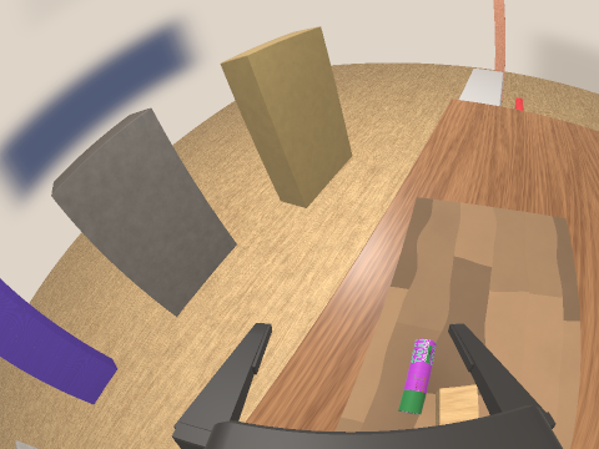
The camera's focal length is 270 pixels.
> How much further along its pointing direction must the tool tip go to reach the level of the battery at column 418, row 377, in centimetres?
6.9 centimetres.
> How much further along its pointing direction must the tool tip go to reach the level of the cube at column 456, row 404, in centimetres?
3.4 centimetres.
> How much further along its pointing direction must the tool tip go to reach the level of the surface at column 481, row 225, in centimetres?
22.3 centimetres.
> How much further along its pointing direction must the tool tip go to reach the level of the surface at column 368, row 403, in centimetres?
6.9 centimetres.
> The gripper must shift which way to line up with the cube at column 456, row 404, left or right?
Right.
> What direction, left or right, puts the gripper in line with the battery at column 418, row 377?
Right.
